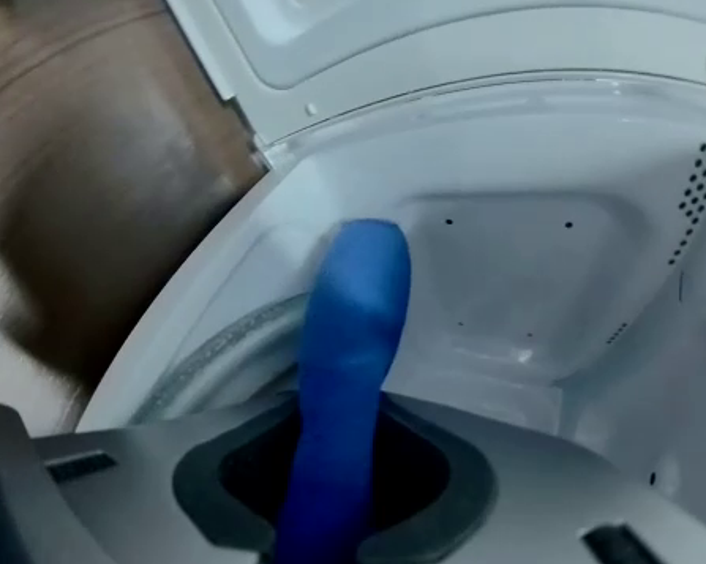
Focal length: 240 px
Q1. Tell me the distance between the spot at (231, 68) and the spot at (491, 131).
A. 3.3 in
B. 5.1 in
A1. B. 5.1 in

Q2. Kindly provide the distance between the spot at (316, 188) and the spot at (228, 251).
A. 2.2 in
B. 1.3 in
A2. A. 2.2 in

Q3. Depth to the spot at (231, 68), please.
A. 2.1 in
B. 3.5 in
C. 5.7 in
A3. B. 3.5 in

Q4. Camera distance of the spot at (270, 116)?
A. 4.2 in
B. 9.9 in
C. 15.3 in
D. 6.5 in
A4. A. 4.2 in

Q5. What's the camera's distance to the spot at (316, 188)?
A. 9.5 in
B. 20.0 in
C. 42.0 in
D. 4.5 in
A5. D. 4.5 in

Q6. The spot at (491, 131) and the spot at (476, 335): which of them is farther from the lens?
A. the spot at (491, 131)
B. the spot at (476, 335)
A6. B. the spot at (476, 335)

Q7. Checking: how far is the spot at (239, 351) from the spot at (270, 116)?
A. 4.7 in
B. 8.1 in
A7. A. 4.7 in

